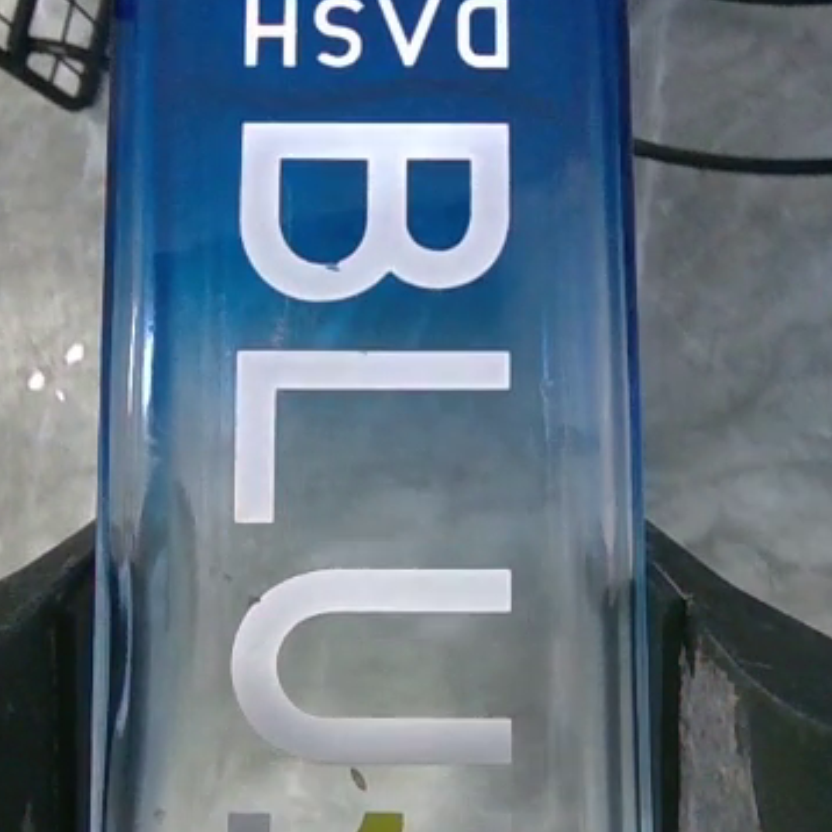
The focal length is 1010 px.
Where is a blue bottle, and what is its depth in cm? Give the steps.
Position in the image: (368, 807)
Edges: (103, 413), (635, 413)
Size in pixels = 635 - 103 = 532 px
Physical size ≈ 5.7 cm
Distance from the camera = focal length · physical size / size in pixels = 1010 · 5.7 / 532 = 10.8 cm
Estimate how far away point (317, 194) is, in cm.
10.9
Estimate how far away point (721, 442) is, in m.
0.200
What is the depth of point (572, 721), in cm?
10.3
